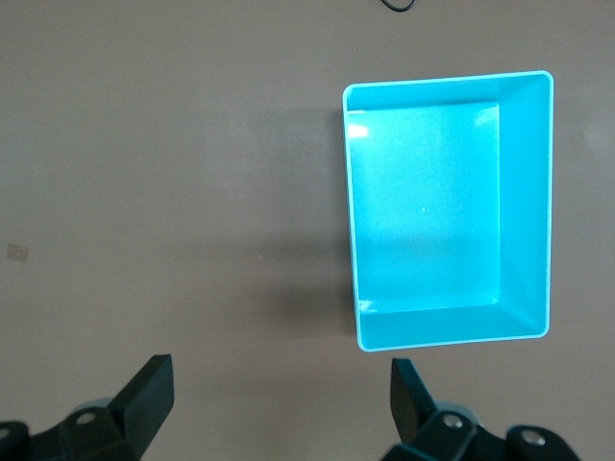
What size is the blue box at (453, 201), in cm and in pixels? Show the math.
True span ≈ 32.5 cm
Opposite edges: (446, 79), (462, 342)
Span in the image = sqrt((462 - 446)^2 + (342 - 79)^2) = 263 px
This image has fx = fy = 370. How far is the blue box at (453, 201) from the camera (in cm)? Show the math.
Distance from the camera = focal length * true span / span in the image = 370 * 32.5 / 263 = 45.7 cm
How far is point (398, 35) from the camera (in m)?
0.506
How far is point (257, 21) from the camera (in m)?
0.501
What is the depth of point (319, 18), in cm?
50.2
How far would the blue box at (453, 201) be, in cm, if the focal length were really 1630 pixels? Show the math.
Distance from the camera = focal length * true span / span in the image = 1630 * 32.5 / 263 = 201.4 cm
